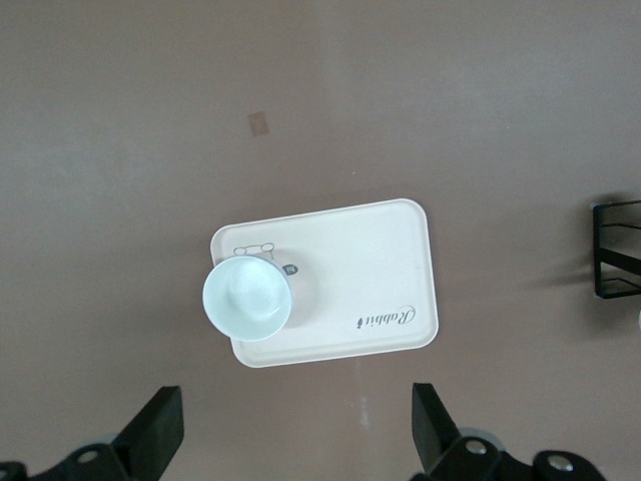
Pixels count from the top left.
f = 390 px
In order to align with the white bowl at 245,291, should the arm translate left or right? left
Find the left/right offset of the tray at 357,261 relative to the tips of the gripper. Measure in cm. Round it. right 6 centimeters
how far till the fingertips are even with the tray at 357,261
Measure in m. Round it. 0.39 meters
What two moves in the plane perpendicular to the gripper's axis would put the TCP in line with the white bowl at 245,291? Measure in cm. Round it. left 10 centimeters / down 4 centimeters
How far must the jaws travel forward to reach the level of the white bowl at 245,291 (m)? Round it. 0.39 meters
